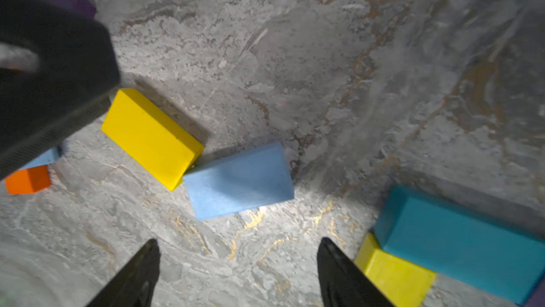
[INFO] the yellow block at (142, 129) ahead of fingertips along the gripper's axis: 2.1 in
[INFO] Gripper-view vertical move to the light blue block at (244, 181): up
[INFO] the light blue block at (244, 181) camera range: 4.6 in
[INFO] TCP approach offset of the orange block at (28, 180): 2.6 in
[INFO] Gripper-view vertical move to the yellow block at (142, 129): up
[INFO] lateral correction for the yellow block at (142, 129): left
